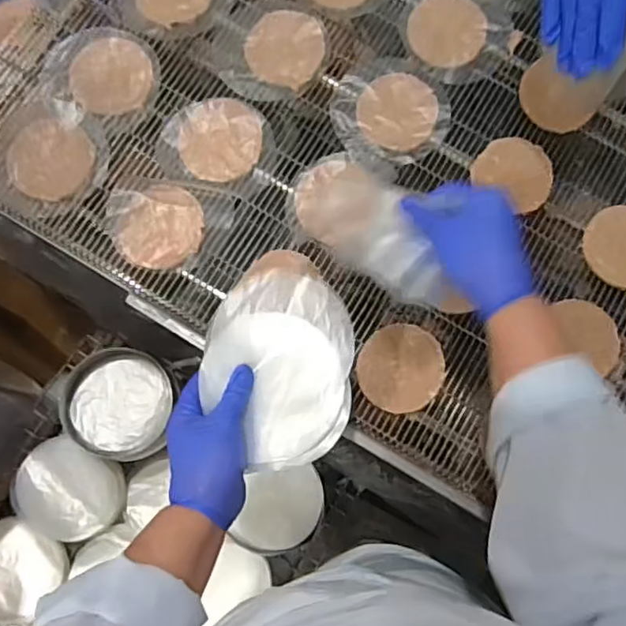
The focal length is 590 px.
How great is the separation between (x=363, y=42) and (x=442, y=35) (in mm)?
88

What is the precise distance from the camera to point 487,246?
456 mm

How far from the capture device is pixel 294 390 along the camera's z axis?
1.620 feet

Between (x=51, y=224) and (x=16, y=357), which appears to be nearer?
(x=51, y=224)

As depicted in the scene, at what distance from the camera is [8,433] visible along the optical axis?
0.903 meters

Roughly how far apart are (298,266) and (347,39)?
0.264 m

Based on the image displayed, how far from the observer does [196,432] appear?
47.3cm

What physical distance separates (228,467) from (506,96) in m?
0.491

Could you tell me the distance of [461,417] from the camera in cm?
56.7

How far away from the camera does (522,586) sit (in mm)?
387

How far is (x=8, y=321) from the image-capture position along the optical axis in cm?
146.3

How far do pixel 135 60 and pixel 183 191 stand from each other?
15.5cm

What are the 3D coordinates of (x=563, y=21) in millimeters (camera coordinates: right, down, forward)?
(214, -247, 514)

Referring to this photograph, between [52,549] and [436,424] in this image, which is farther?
[52,549]

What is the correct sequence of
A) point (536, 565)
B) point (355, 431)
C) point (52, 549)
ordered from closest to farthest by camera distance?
point (536, 565), point (355, 431), point (52, 549)

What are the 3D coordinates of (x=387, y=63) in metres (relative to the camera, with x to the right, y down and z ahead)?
(0.081, -0.267, 0.650)

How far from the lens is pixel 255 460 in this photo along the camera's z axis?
476 mm

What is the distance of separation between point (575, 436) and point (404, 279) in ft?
0.577

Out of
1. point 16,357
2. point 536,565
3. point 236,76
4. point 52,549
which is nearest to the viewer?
point 536,565

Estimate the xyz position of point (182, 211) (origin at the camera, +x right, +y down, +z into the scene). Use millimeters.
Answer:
(-131, -101, 604)

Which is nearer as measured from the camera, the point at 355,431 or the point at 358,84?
the point at 355,431

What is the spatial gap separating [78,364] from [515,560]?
0.627 meters

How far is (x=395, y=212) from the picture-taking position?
496mm
